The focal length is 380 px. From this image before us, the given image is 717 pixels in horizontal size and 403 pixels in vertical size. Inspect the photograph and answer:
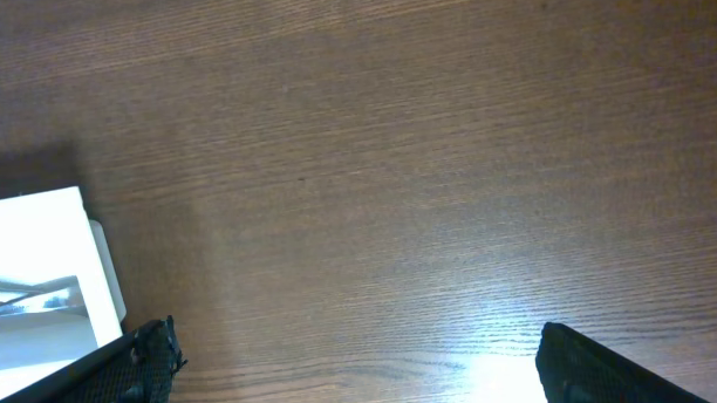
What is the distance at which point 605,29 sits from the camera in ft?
0.900

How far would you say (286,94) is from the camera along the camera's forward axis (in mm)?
288

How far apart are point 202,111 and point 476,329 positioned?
0.275 metres

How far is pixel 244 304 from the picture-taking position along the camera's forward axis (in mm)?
308

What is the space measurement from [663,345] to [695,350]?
24 millimetres

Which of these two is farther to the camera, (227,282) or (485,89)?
(227,282)

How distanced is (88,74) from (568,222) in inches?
15.34

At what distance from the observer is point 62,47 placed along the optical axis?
0.956ft

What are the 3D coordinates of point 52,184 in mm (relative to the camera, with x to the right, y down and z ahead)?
(-250, -14, 304)

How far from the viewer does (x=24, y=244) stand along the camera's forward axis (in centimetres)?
30.5

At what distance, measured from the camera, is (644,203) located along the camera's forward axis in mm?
286

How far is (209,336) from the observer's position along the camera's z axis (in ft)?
1.025

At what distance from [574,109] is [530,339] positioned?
180 millimetres

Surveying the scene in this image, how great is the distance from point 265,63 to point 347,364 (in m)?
0.247

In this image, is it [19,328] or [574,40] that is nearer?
[574,40]

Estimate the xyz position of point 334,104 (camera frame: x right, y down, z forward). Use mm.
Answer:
(-18, -73, 288)

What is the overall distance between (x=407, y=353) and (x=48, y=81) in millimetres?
358

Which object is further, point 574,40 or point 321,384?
point 321,384

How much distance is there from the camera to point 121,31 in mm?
288

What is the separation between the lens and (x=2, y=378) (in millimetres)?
271

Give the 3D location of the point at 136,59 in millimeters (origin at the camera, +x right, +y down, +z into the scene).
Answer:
(-172, -110, 290)
